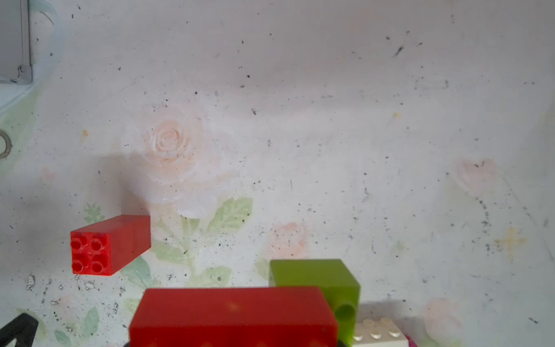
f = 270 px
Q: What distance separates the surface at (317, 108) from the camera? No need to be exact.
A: Approx. 11 inches
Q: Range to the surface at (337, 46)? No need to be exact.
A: Approx. 10 inches
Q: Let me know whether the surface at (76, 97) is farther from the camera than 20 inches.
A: No
